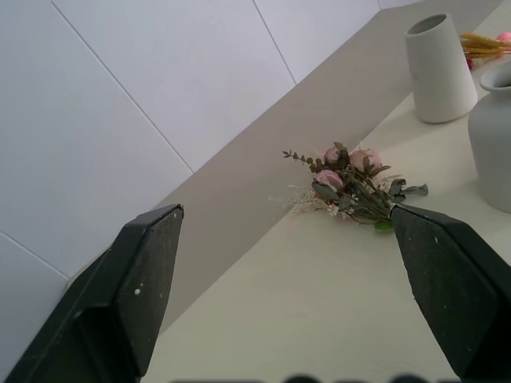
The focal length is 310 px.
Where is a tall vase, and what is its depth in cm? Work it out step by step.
Pixel: (442, 83)
Edge pixels: (420, 20), (452, 119)
Size in pixels = √((452 - 420)² + (119 - 20)²) = 104 px
Actual size ≈ 14.7 cm
Depth = focal length × actual size / size in pixels = 310 × 14.7 / 104 = 43.8 cm
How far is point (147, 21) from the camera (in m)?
0.667
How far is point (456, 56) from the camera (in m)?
0.411
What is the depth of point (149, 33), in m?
0.676
